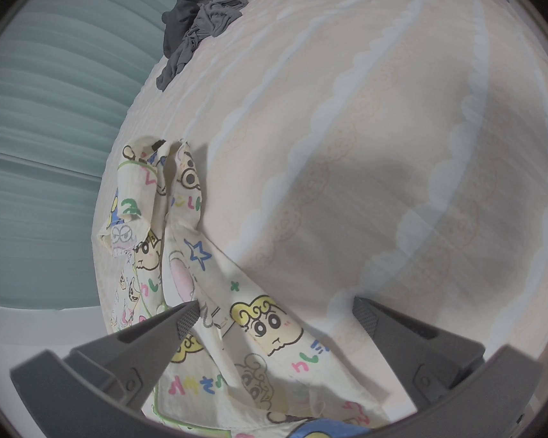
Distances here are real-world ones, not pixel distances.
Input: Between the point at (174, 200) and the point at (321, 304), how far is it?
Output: 12.5 centimeters
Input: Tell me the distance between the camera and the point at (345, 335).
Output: 7.3 centimeters
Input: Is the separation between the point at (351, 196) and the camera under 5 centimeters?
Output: no
